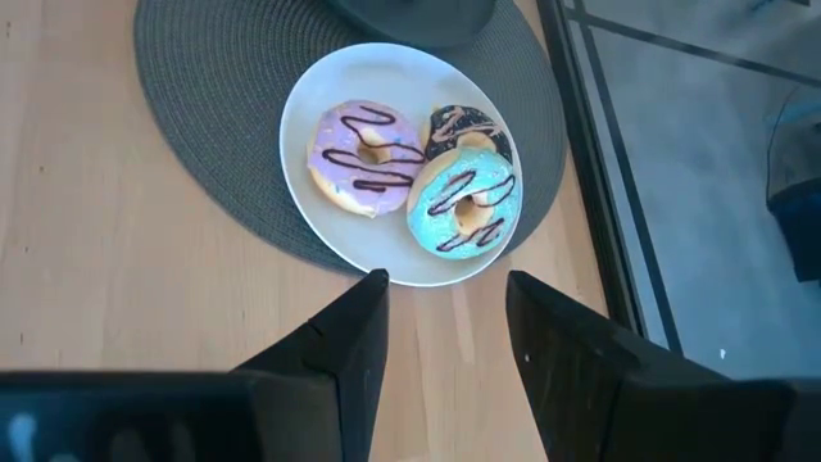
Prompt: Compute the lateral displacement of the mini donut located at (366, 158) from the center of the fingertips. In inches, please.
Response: The left/right displacement of the mini donut located at (366, 158) relative to the tool tip is 1.7 in left.

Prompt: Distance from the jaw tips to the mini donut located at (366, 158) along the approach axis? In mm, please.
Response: The approach-axis offset between the TCP and the mini donut located at (366, 158) is 191 mm.

